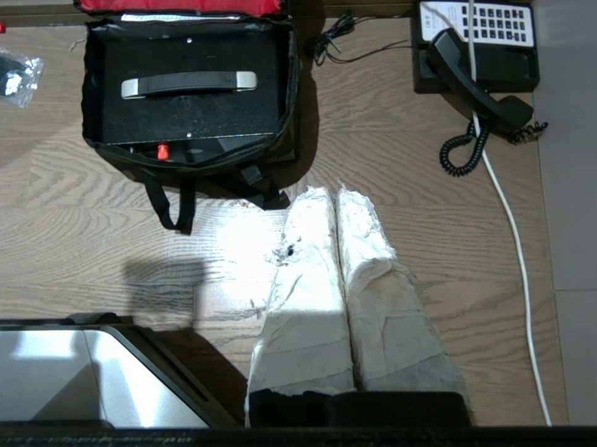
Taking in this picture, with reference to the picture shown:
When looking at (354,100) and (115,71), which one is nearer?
(115,71)

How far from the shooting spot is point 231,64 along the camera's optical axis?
59.8cm

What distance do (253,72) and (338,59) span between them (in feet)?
0.768

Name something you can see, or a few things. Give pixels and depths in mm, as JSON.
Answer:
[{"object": "bag", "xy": [101, 145], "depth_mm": 567}, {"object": "case", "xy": [191, 115], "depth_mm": 586}]

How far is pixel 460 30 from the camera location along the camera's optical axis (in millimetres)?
705

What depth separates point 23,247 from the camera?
2.328 ft

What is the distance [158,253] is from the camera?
70.1cm

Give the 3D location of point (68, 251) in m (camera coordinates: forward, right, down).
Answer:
(0.706, -0.408, 0.051)

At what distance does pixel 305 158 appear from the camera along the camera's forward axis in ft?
2.382

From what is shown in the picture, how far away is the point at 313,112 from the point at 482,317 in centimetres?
46.4

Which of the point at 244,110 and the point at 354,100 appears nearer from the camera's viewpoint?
the point at 244,110

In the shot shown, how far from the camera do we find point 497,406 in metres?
0.645

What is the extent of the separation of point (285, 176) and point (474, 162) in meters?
0.335

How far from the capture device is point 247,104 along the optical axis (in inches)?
23.11

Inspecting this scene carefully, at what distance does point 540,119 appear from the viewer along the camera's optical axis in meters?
0.707

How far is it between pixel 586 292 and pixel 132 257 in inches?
28.82

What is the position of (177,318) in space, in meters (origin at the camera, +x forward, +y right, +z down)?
(0.680, -0.206, 0.163)

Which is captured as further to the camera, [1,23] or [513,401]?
[1,23]
